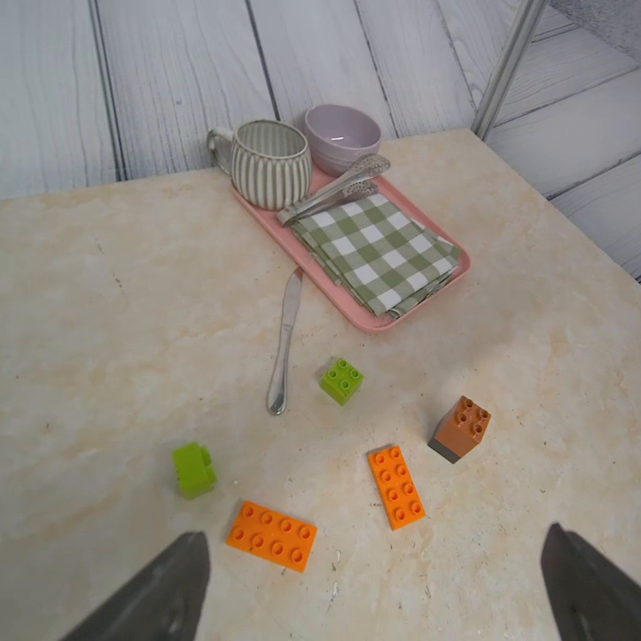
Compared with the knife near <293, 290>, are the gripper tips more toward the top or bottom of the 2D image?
Bottom
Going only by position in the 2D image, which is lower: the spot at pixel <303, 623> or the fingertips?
The spot at pixel <303, 623>
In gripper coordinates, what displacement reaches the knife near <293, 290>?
Left by 3.4in, down by 2.1in, forward by 13.2in
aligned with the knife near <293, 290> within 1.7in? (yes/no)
No
